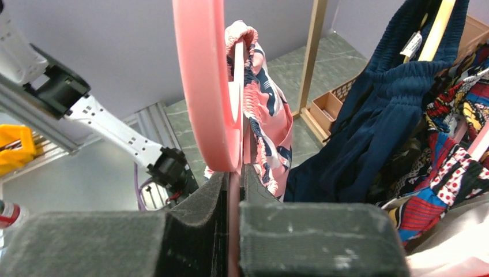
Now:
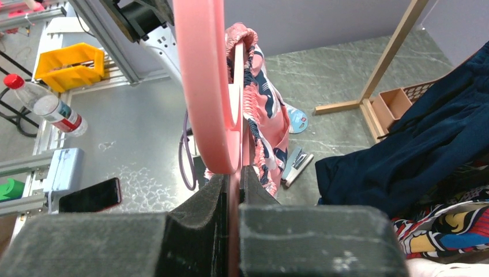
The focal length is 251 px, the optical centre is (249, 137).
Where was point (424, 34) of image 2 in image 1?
[336, 37]
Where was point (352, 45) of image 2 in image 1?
[279, 61]
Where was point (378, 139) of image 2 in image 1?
[324, 142]
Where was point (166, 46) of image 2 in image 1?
[93, 114]
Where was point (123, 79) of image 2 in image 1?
[59, 151]
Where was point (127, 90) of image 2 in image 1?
[67, 160]
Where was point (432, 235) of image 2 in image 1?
hidden
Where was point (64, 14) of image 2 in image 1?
out of view
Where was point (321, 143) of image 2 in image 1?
hidden
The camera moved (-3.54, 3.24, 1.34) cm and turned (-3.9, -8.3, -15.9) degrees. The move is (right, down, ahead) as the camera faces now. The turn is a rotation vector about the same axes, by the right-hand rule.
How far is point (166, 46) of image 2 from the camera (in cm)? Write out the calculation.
In image 1: (93, 114)
Lens distortion: small
Without the rotation = (93, 114) rotated by (3.9, 8.3, 15.9) degrees = (151, 64)
Disparity in y = 64 - 46 = 18 px
Pixels from centre = 64 - 137 = -73 px
Depth = (focal length · move down - pixels from centre · move ahead) / disparity = (251 · 3.24 - (-73) · 1.34) / 18 = (813.24 - (-97.82)) / 18 = 911.06 / 18 = 50.6 cm
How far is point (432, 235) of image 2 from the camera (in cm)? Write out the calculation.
In image 1: hidden, so can't triangulate
Depth ≈ 24.0 cm
